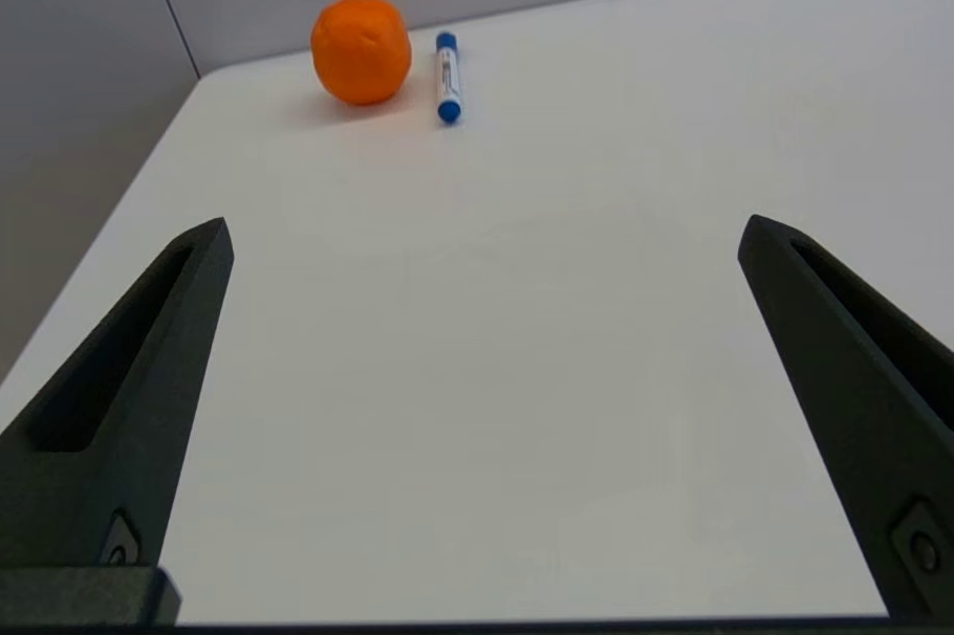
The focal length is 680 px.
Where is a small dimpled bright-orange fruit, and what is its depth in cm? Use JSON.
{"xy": [362, 41], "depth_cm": 47.6}
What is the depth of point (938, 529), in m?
0.074
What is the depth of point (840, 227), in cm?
31.3
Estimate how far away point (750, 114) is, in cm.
40.7
